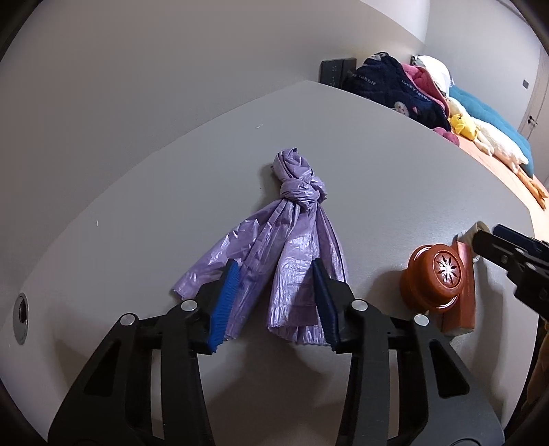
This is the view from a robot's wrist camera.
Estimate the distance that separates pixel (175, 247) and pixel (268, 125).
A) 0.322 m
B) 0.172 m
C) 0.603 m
B) 0.172 m

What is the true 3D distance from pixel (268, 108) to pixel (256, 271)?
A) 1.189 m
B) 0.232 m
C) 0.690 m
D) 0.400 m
B) 0.232 m

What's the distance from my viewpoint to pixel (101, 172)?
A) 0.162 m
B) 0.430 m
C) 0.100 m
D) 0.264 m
A) 0.162 m

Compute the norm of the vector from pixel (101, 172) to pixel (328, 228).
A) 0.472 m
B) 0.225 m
B) 0.225 m

